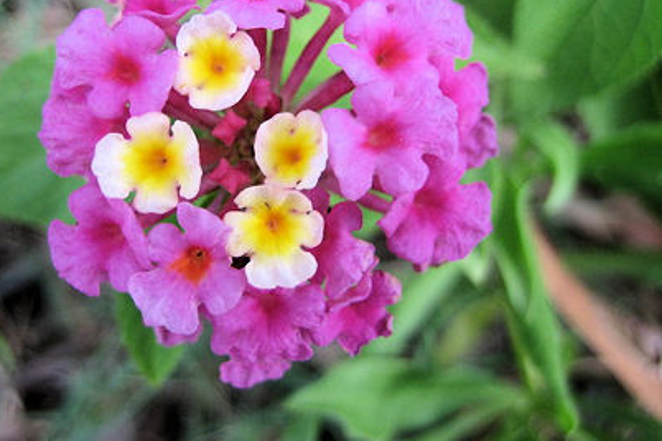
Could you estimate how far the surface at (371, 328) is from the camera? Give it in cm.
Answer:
That's 9.3cm.
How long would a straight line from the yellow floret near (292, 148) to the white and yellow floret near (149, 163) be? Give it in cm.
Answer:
I'd say 1.0cm.
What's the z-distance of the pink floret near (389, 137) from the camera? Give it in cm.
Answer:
Looks like 9.0cm.
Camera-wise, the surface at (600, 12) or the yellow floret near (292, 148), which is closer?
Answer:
The yellow floret near (292, 148) sits closer.
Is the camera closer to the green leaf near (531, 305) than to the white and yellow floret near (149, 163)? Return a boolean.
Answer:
false
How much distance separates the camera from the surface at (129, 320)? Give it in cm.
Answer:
Close to 10.4cm.
